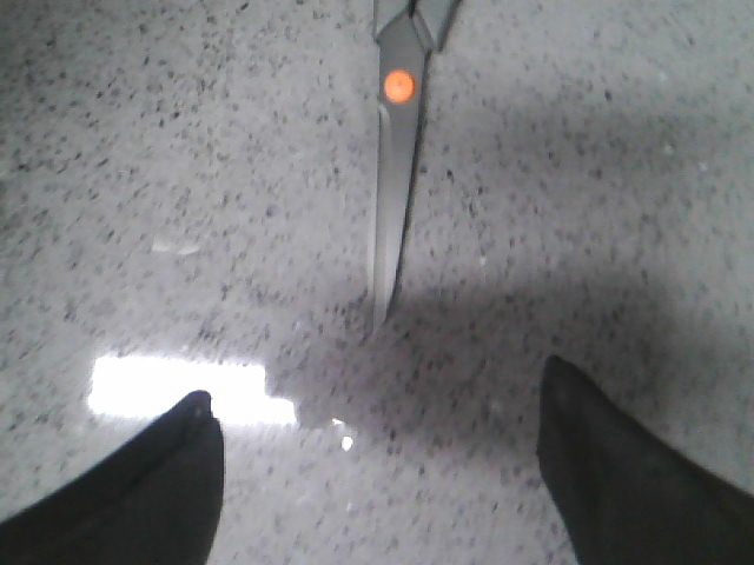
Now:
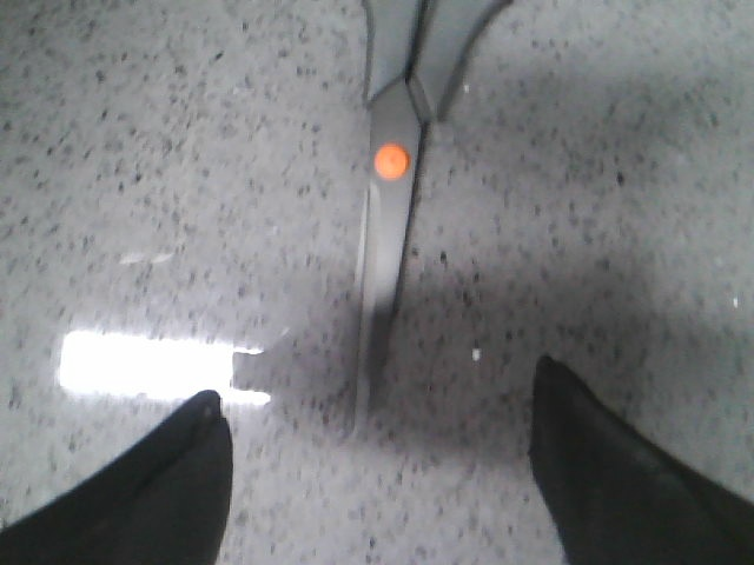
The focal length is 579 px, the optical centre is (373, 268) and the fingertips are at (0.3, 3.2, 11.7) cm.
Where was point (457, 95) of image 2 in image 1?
[457, 22]
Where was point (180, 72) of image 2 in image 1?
[211, 21]
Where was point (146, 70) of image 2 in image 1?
[182, 20]
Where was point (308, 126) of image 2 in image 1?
[324, 63]
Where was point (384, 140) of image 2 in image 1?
[392, 66]
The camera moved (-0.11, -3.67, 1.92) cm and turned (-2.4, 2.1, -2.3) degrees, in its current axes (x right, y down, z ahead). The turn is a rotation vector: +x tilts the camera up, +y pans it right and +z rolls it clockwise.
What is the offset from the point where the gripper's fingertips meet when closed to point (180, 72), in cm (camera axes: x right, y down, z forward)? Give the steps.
Same point in image 1: (211, 21)
Lens distortion: small
With the camera's turn undone = (211, 21) rotated by (2.4, -2.1, 2.3) degrees = (195, -18)
Shift in y = -18 − 72 = -90 px
Pixels from centre = -18 − 268 = -286 px
Depth = (focal length × move down − pixels from centre × move ahead) ÷ shift = (579 × (-3.67) − (-286) × 1.92) ÷ (-90) = (-2124.93 − (-549.12)) ÷ (-90) = -1575.81 ÷ (-90) = 17.5 cm
Right of the camera = (x − centre x) × depth ÷ focal length = (180 − 373) × 17.5 ÷ 579 = -5.8 cm
Down from the camera = (y − centre y) × depth ÷ focal length = (72 − 268) × 17.5 ÷ 579 = -5.9 cm
Offset = (right, down, depth) − fingertips = (-5.8, -5.9, 17.5) − (0.3, 3.2, 11.7) = (-6.1, -9.1, 5.8) cm
If I closed now, would that point be between the fingertips? no
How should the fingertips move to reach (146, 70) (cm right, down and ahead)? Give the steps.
Same point in image 1: (182, 20)
Lens distortion: small
With the camera's turn undone = (182, 20) rotated by (2.4, -2.1, 2.3) degrees = (165, -21)
Shift in y = -21 − 70 = -91 px
Pixels from centre = -21 − 268 = -289 px
Depth = (focal length × move down − pixels from centre × move ahead) ÷ shift = (579 × (-3.67) − (-289) × 1.92) ÷ (-91) = (-2124.93 − (-554.88)) ÷ (-91) = -1570.05 ÷ (-91) = 17.3 cm
Right of the camera = (x − centre x) × depth ÷ focal length = (146 − 373) × 17.3 ÷ 579 = -6.8 cm
Down from the camera = (y − centre y) × depth ÷ focal length = (70 − 268) × 17.3 ÷ 579 = -5.9 cm
Offset = (right, down, depth) − fingertips = (-6.8, -5.9, 17.3) − (0.3, 3.2, 11.7) = (-7.1, -9.1, 5.6) cm
If I closed now, would that point be between the fingertips? no
